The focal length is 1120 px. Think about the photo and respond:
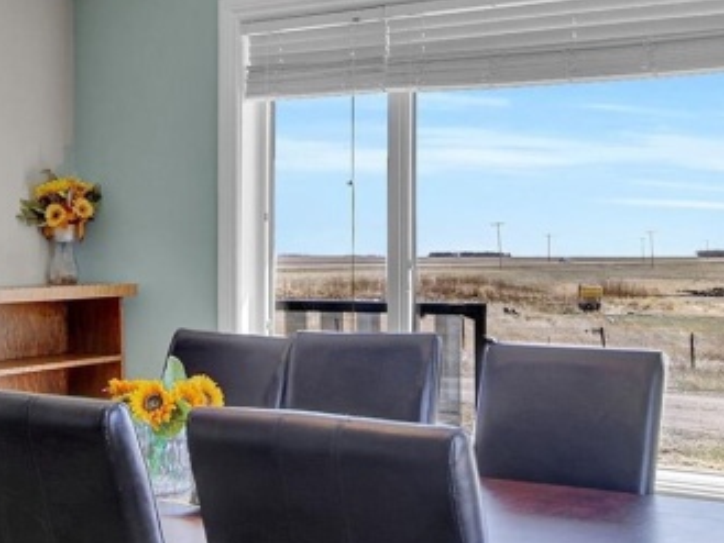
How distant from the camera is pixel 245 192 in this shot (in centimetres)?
409

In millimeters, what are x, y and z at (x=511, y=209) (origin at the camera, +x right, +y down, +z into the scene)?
(493, -205, 3696)

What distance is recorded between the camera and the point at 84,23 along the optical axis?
4428mm

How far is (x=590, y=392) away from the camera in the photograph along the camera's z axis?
2.63 metres

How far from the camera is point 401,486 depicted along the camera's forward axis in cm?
140

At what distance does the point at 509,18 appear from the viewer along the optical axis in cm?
357

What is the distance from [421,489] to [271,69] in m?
2.85

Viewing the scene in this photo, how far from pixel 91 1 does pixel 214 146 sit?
0.86 m

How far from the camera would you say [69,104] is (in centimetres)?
445

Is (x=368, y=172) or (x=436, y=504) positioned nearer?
(x=436, y=504)

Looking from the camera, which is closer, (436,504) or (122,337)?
(436,504)

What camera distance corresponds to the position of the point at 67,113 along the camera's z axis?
14.6ft

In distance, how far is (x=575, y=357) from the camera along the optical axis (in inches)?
105

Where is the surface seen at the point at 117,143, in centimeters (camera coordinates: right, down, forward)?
(-96, -50, 435)

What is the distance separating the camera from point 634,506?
235 cm

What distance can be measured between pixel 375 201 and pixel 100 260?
1197 millimetres

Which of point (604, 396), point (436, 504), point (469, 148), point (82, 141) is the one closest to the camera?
point (436, 504)

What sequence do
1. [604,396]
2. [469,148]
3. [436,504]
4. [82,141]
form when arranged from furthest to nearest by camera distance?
[82,141], [469,148], [604,396], [436,504]

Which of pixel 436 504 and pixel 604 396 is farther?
pixel 604 396

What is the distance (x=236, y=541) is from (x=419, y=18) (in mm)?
2529

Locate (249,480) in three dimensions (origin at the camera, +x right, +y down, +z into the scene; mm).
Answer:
(-152, 282, 1515)

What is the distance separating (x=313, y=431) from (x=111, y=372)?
118 inches

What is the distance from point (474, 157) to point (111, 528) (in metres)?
2.36
